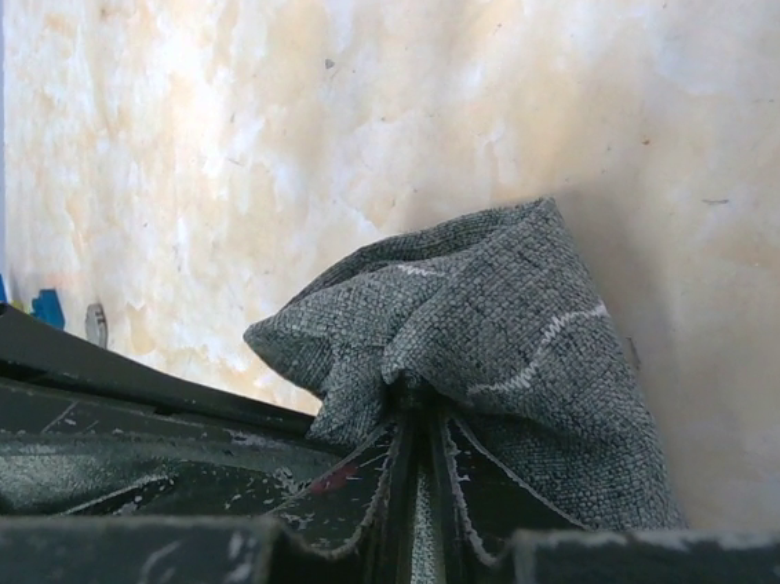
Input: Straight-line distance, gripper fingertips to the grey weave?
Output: Approx. 0.046 m.
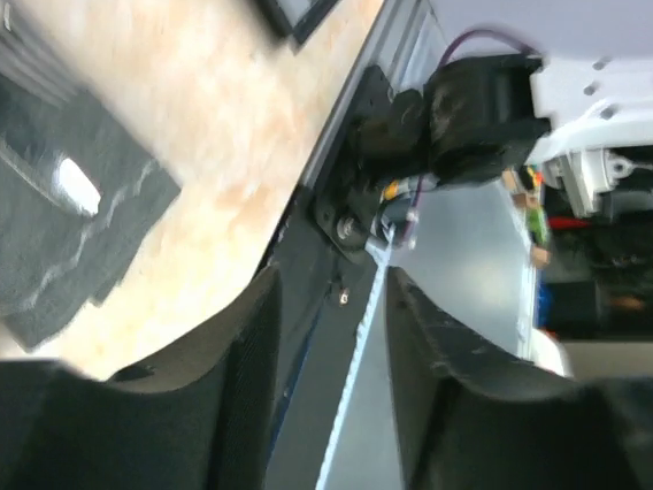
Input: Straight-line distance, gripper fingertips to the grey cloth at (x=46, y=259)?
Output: Approx. 0.112 m.
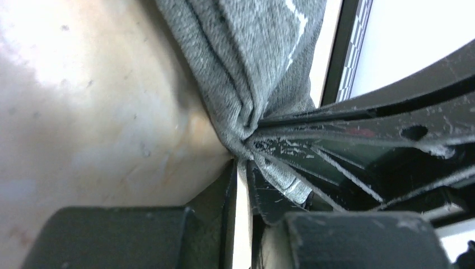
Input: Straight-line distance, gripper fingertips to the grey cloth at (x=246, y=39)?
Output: Approx. 0.079 m.
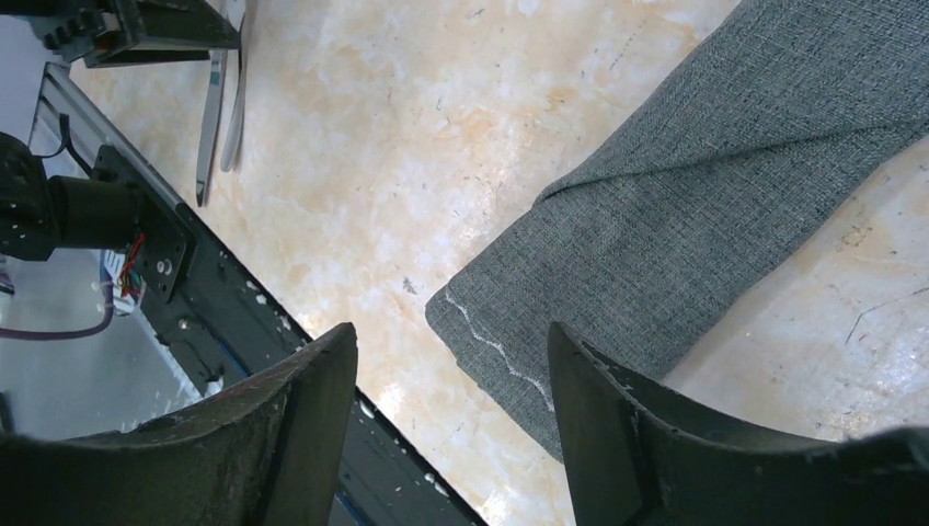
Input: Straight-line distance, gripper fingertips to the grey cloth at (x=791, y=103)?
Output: Approx. 0.134 m.
